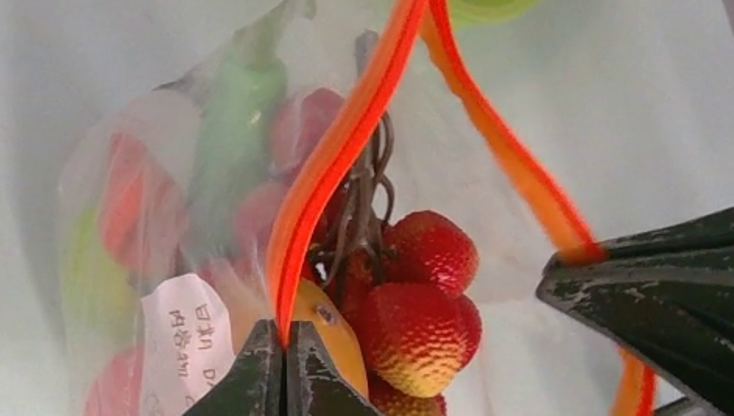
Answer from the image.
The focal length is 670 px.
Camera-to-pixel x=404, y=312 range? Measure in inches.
Pixel x=404, y=312 sits about 8.6 in away.
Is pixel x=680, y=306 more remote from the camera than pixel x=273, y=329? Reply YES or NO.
YES
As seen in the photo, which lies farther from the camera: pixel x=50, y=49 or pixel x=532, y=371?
Probably pixel x=532, y=371.
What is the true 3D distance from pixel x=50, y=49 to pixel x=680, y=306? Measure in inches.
The distance is about 13.5 in.
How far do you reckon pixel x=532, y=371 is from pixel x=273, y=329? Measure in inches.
Close to 14.6 in.
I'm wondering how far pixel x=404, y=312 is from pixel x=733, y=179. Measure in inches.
approx 19.2 in
